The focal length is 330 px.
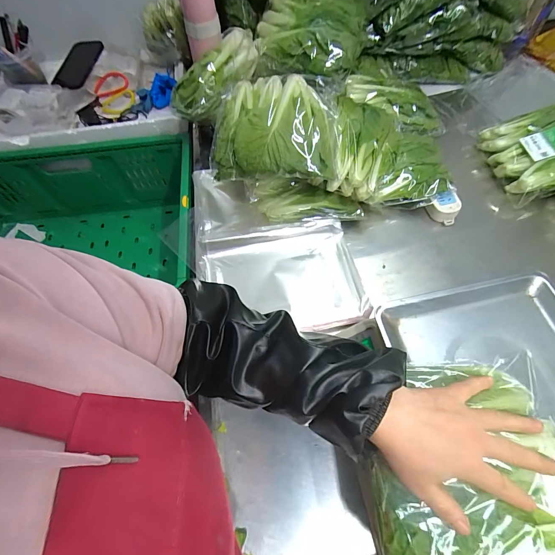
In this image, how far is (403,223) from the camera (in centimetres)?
64.7

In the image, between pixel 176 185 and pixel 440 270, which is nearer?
pixel 440 270

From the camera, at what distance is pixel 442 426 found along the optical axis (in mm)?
279

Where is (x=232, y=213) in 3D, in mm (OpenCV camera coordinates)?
(-85, -121, 628)

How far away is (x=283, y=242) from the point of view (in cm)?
58.3

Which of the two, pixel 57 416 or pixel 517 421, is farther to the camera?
pixel 517 421

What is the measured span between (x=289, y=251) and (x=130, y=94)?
0.554 m

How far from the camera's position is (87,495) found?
0.179 metres

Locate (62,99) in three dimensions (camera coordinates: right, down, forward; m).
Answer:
(-0.472, -0.389, 0.732)

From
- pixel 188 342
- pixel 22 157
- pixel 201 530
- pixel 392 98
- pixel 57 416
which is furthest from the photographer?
pixel 22 157

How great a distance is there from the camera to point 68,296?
8.60 inches

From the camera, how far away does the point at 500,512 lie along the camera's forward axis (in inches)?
11.11

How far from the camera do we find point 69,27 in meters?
0.773

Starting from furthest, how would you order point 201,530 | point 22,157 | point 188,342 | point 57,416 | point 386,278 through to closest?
point 22,157, point 386,278, point 188,342, point 201,530, point 57,416

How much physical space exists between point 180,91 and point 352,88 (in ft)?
1.085

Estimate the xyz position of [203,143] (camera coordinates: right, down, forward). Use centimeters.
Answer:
(-16.2, -29.4, 72.9)

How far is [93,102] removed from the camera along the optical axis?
761 millimetres

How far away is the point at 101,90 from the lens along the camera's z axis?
782 millimetres

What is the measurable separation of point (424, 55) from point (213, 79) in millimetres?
506

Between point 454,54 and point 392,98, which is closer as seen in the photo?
point 392,98

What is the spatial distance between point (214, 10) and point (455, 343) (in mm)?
700

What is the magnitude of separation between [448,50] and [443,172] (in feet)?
1.223

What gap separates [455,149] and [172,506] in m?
0.822
